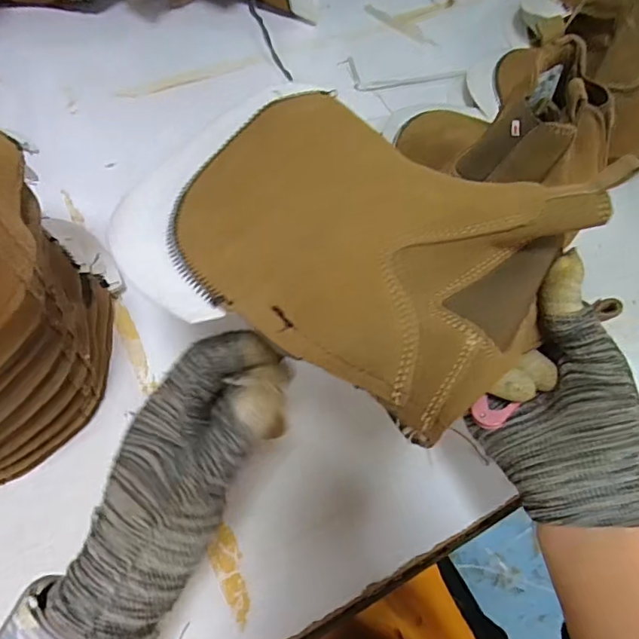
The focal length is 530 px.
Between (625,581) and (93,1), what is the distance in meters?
0.85

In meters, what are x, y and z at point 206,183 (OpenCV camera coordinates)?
(-0.064, -0.077, 0.298)

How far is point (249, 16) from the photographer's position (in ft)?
2.34

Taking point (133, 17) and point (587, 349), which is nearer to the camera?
point (587, 349)

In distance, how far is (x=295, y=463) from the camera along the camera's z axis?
384 millimetres

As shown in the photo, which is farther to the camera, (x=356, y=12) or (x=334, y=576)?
(x=356, y=12)

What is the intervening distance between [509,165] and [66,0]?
65.2 centimetres

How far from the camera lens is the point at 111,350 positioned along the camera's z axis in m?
0.44

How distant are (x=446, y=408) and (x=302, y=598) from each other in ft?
0.66

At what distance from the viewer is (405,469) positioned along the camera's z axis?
1.263ft

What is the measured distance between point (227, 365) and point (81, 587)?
117mm

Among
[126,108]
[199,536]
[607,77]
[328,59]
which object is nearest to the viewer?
[199,536]

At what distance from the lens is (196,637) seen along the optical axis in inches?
12.98

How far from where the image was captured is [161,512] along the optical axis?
0.23 metres

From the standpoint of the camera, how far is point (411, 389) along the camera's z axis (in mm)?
218

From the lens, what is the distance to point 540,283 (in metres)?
0.26

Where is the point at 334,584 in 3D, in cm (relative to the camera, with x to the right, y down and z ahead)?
(1.0, 17.5, 34.8)

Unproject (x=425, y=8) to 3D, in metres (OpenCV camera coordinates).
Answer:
(0.152, -0.447, 0.759)

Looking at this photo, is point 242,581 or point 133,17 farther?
point 133,17

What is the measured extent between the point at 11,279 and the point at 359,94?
0.51 meters

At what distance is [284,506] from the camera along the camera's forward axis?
1.215 feet

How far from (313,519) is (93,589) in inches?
6.64

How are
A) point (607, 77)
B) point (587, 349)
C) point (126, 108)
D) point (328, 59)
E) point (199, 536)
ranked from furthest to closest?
point (328, 59) > point (126, 108) > point (607, 77) > point (587, 349) > point (199, 536)
